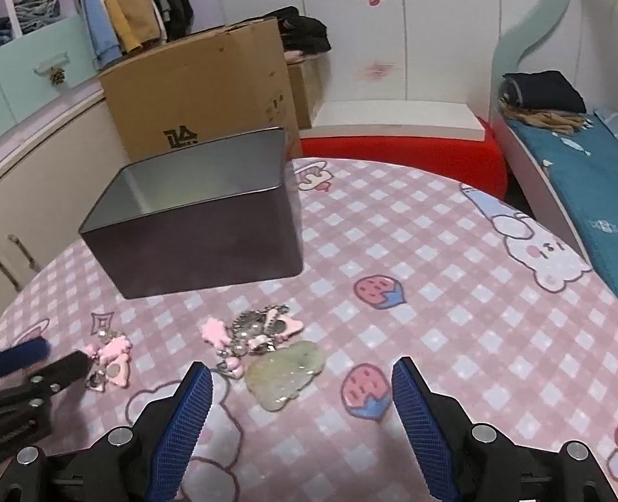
What's the distance from my viewpoint to the point at (426, 120)? Answer in cm. Leave out the unit.
117.4
The point at (253, 258) is how far from the camera? Answer in cm. Leave out the unit.
21.5
Could you estimate how far the point at (31, 354) is from the camera? Answer in cm. Leave out the unit.
18.5
For this image, determine the depth of the point at (339, 8). Answer in cm. Leave out the unit.
113.4
What distance is the point at (581, 302) from the camera at? Answer in cm. Leave out the unit.
17.4
Is the point at (324, 107) or the point at (501, 156) the nearer one?
point at (501, 156)
